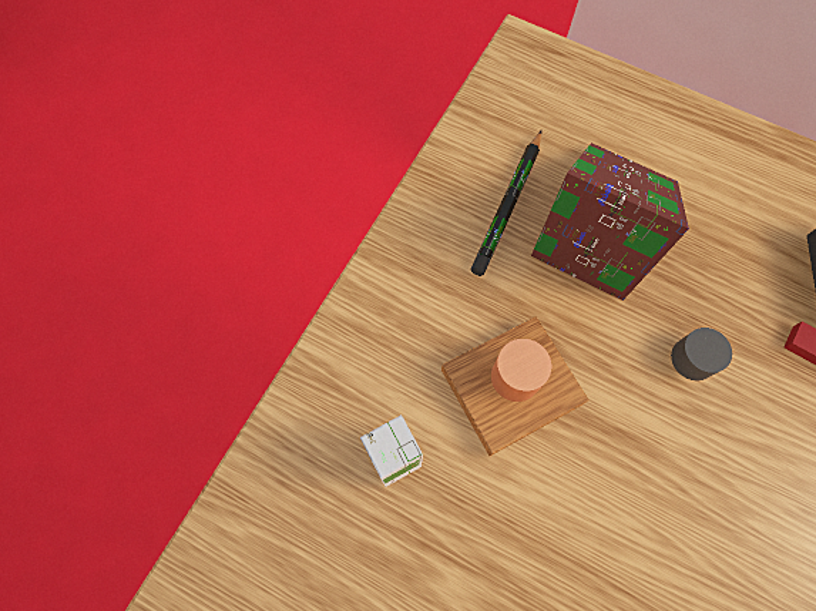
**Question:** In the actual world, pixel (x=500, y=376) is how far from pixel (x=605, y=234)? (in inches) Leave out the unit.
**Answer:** 3.9

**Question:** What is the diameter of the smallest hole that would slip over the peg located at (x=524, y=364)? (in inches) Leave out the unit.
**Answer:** 1.2

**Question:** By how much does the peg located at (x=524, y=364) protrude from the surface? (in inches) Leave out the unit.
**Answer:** 1.2

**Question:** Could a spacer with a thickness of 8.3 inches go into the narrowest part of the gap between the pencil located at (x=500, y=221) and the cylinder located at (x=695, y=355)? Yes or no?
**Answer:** No

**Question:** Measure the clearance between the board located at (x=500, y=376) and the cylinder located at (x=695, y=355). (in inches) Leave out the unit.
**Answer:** 2.5

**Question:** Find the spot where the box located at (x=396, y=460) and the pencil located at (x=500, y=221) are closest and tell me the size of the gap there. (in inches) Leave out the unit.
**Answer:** 4.5

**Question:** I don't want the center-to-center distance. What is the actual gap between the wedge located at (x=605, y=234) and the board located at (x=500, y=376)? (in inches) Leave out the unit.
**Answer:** 1.7

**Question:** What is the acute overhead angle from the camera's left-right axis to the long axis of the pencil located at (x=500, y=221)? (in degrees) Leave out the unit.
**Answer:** 65

